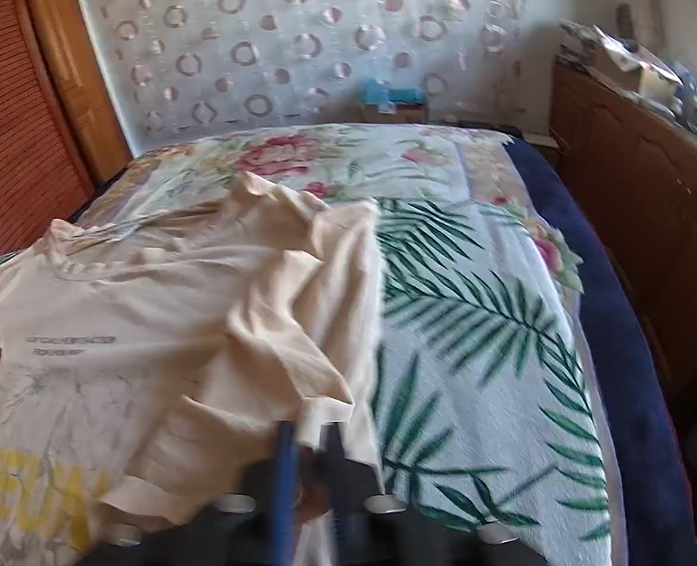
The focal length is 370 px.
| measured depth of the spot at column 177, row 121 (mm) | 1783 |
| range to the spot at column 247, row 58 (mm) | 1558 |
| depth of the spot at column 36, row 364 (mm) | 177 |
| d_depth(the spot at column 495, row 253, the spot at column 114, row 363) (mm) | 45 |
